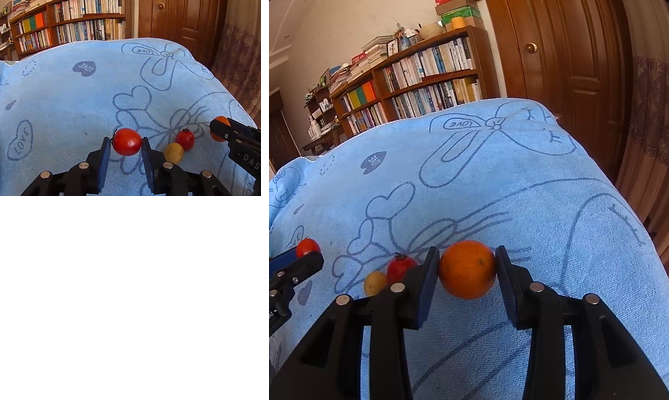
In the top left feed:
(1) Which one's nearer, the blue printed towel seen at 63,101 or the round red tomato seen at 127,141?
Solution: The round red tomato
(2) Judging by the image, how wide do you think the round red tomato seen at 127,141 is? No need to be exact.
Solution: 3 cm
